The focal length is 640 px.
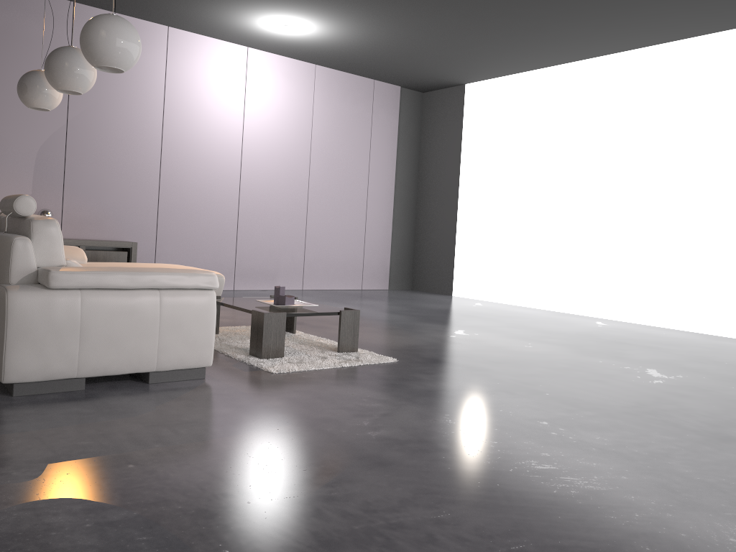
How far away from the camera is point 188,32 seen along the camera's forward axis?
7.35 m

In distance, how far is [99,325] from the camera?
281 cm

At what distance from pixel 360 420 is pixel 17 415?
51.7 inches

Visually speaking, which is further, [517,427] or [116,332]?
[116,332]

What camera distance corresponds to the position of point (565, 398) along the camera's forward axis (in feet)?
10.5

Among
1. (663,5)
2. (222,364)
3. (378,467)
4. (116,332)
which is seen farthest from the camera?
(663,5)

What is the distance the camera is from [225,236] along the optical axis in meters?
7.75

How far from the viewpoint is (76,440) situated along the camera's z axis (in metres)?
2.17

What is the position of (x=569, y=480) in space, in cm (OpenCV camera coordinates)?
(66, 77, 208)

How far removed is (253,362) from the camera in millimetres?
3579

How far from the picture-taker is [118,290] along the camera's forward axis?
289 centimetres

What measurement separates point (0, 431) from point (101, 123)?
5225 mm

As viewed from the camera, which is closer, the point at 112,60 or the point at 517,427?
the point at 517,427

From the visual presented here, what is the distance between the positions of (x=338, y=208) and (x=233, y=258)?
1690mm

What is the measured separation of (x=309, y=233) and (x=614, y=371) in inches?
202

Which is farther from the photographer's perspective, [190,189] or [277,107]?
[277,107]

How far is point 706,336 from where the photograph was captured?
240 inches

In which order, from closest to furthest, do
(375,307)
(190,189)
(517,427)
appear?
(517,427) < (375,307) < (190,189)

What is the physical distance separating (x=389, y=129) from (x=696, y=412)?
22.2 feet

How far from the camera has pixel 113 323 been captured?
285 cm

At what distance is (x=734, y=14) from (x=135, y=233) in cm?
640

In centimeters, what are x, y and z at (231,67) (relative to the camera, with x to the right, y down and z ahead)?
(-165, -214, 770)

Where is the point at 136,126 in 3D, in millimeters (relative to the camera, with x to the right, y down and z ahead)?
(-2560, -1300, 7030)
